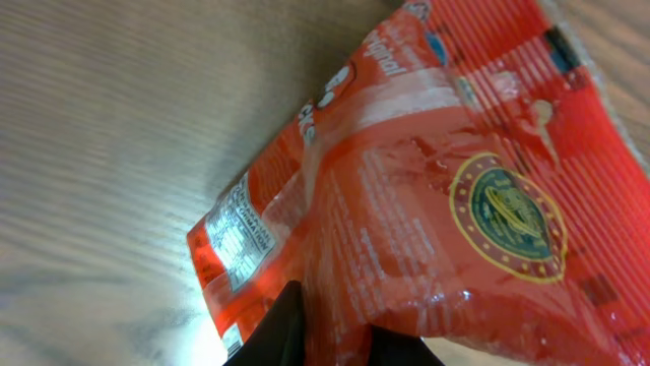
- how far is it point 48,255 to point 48,62
1. 6.0 centimetres 2. 3.4 centimetres 3. 18.2 centimetres 4. 10.4 centimetres
- 4.
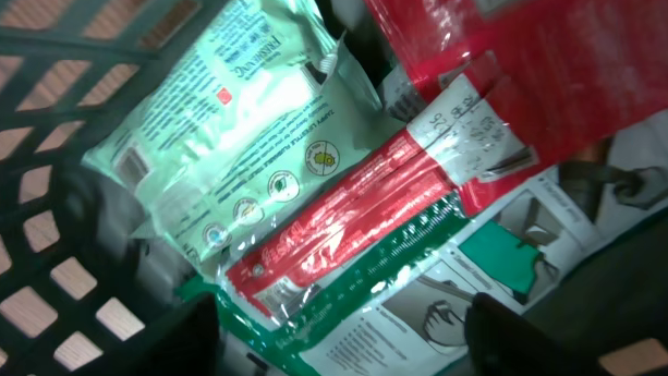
- how far is it point 656,190 to point 506,12
1. 10.6 centimetres 2. 16.9 centimetres
- 1.
